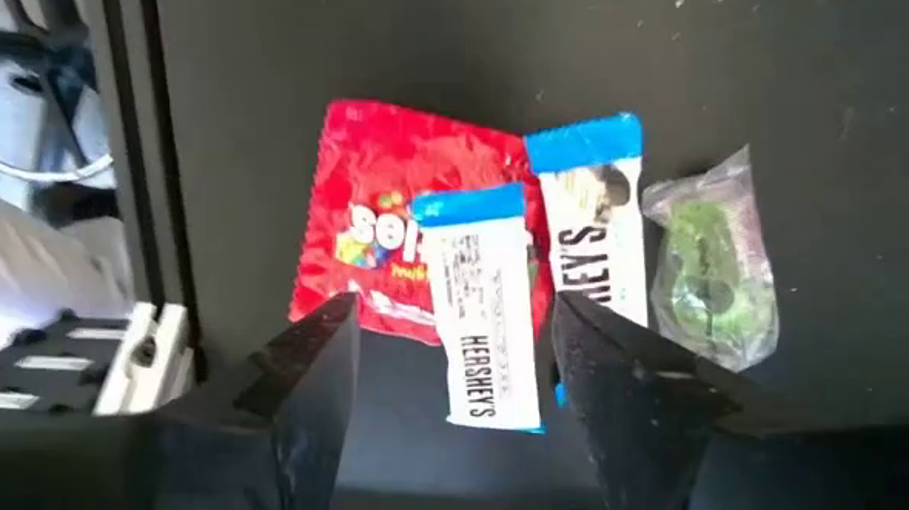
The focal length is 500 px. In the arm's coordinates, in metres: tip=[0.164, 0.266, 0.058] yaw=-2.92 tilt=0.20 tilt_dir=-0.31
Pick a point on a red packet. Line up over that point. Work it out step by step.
Red packet: at (393, 241)
Spot straight below the gripper: (476, 253)
Offset right in the image: about -0.025 m
Offset up in the image: about 0.002 m
Image right, in the arm's axes = (cos(yaw), sin(yaw)) = (cos(-2.92), sin(-2.92)) = (-0.976, -0.220)
Image up, in the arm's axes = (-sin(yaw), cos(yaw)) = (0.220, -0.976)
Move = offset right * image right + offset up * image up = -0.025 * (-0.976, -0.220) + 0.002 * (0.220, -0.976) = (0.025, 0.004) m
Target = tip + move = (0.164, 0.266) + (0.025, 0.004) = (0.189, 0.270) m
Distance to move = sqrt(0.025^2 + 0.004^2) = 0.025 m
Lined up before moving (within 0.02 m)? 0.025 >= 0.02, so no
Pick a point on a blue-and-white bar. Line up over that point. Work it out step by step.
Blue-and-white bar: at (489, 302)
Spot straight below the gripper: (476, 253)
Offset right in the image: about 0.005 m
Offset up in the image: about -0.016 m
Image right, in the arm's axes = (cos(yaw), sin(yaw)) = (cos(-2.92), sin(-2.92)) = (-0.976, -0.220)
Image up, in the arm's axes = (-sin(yaw), cos(yaw)) = (0.220, -0.976)
Move = offset right * image right + offset up * image up = 0.005 * (-0.976, -0.220) + (-0.016) * (0.220, -0.976) = (-0.008, 0.015) m
Target = tip + move = (0.164, 0.266) + (-0.008, 0.015) = (0.156, 0.281) m
Distance to move = sqrt((-0.008)^2 + 0.015^2) = 0.017 m
Lined up before moving (within 0.02 m)? 0.017 < 0.02, so yes
